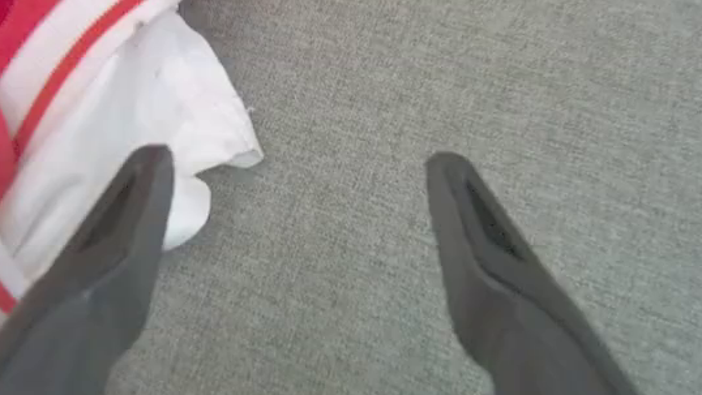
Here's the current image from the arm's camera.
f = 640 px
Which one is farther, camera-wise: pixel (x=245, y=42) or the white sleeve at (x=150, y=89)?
Pixel (x=245, y=42) is further.

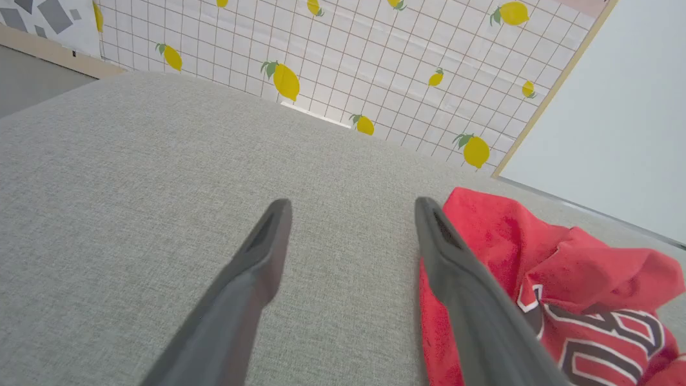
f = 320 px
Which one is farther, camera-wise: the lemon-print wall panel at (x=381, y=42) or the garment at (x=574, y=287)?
The lemon-print wall panel is further.

